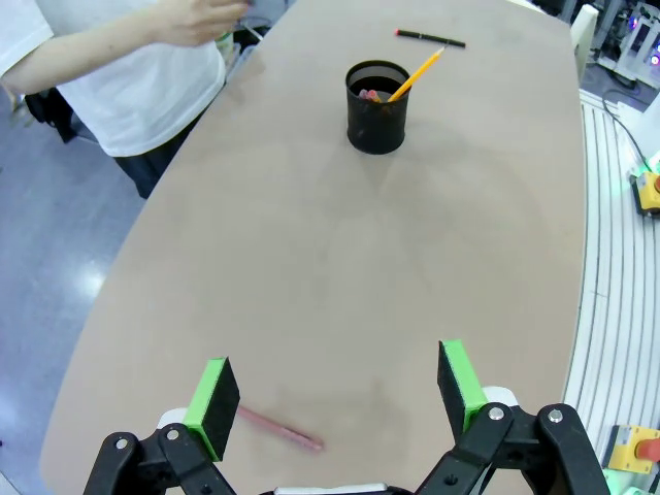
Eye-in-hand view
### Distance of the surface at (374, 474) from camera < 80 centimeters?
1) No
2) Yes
2

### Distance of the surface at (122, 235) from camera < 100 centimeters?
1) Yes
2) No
2

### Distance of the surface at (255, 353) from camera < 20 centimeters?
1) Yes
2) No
2

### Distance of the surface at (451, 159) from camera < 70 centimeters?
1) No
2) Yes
2

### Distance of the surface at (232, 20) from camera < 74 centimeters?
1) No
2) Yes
2

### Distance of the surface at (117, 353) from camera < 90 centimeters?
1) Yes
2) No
1

